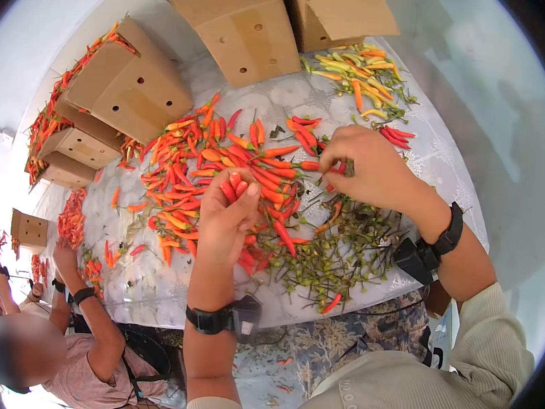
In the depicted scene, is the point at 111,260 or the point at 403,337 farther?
the point at 111,260

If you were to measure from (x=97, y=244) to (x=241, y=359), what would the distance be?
37.01 inches

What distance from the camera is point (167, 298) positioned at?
12.38 inches

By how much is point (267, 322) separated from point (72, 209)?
71.6cm

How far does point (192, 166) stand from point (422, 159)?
1.315 ft

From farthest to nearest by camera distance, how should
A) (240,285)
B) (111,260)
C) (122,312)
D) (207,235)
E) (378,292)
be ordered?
1. (111,260)
2. (122,312)
3. (240,285)
4. (378,292)
5. (207,235)

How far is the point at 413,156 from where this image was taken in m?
0.271

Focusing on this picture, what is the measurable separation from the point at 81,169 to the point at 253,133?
57.7 centimetres

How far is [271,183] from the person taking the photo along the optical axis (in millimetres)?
308

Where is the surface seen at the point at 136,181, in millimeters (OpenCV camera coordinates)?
(-313, -55, 408)

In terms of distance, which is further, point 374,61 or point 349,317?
point 349,317

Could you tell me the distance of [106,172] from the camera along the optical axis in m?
0.461

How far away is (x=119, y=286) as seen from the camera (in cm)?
35.1

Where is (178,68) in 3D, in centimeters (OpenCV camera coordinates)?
(-25.8, -39.3, 46.1)

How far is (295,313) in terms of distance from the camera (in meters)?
0.261

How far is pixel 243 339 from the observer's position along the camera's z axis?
2.972 feet

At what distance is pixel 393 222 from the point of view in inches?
10.17

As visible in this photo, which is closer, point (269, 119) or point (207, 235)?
point (207, 235)

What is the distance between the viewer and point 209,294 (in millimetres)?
230

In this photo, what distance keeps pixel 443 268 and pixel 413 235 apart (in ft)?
0.226

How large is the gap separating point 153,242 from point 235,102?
0.320 metres

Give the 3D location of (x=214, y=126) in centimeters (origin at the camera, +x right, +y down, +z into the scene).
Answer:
(-10.8, -14.9, 37.0)

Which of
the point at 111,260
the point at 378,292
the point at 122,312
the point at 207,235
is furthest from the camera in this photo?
the point at 111,260
